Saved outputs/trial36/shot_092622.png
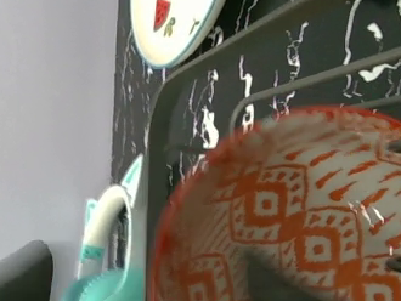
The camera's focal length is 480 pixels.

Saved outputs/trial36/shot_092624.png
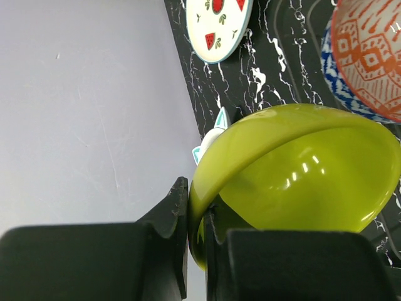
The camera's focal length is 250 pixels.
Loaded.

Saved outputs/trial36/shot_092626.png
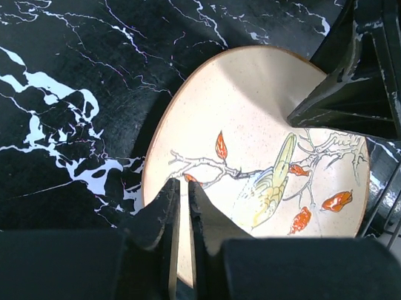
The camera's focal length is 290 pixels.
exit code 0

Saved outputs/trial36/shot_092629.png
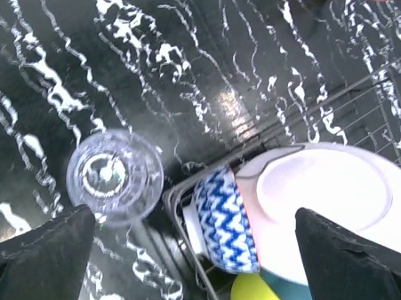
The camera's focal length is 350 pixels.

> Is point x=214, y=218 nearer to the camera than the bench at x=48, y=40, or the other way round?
Point x=214, y=218.
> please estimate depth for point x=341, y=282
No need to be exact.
It's 10 cm away.
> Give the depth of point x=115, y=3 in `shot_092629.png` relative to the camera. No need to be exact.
Roughly 40 cm.
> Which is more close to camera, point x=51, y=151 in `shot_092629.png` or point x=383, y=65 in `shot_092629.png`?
The closer one is point x=51, y=151 in `shot_092629.png`.
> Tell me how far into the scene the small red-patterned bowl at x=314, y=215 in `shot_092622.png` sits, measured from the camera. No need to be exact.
Around 20 cm.
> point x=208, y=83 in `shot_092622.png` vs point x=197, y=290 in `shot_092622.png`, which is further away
Farther: point x=208, y=83 in `shot_092622.png`
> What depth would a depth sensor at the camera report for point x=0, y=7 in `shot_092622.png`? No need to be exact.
Roughly 56 cm.
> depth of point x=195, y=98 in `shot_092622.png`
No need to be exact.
Looks like 42 cm.
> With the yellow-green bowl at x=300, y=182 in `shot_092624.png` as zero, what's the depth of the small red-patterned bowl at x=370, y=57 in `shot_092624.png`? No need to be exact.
4 cm.
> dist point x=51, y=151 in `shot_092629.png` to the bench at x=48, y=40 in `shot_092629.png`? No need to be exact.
Best guess: 12 cm.
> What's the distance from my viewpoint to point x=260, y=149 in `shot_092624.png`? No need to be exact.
Approximately 9 cm.
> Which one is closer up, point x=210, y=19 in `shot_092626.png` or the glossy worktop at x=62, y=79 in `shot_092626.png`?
The glossy worktop at x=62, y=79 in `shot_092626.png`, I think.
